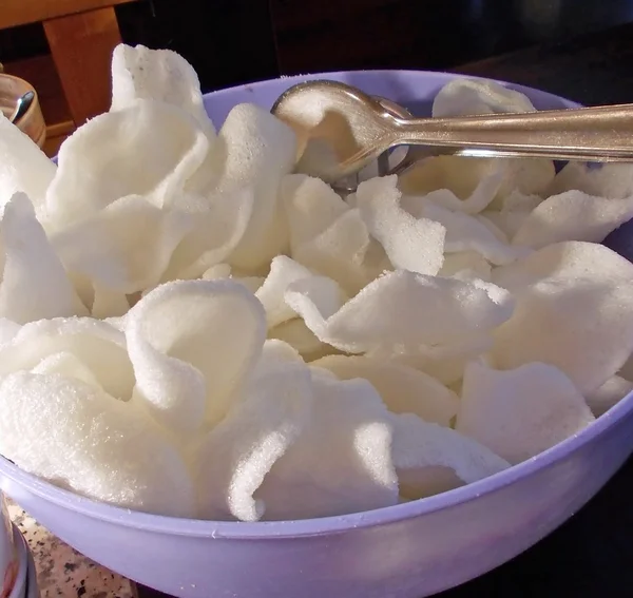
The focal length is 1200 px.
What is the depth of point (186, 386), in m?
0.381
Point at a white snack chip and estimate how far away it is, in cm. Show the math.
Location: (404, 321)
Edges: (292, 308), (512, 306)
Apparent size = √((512 − 292)² + (308 − 306)²) = 220 px
Physical size ≈ 7.5 cm
Depth = focal length × physical size / apparent size = 1200 × 7.5 / 220 = 40.9 cm
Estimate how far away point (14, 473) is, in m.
0.385
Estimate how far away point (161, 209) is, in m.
0.451
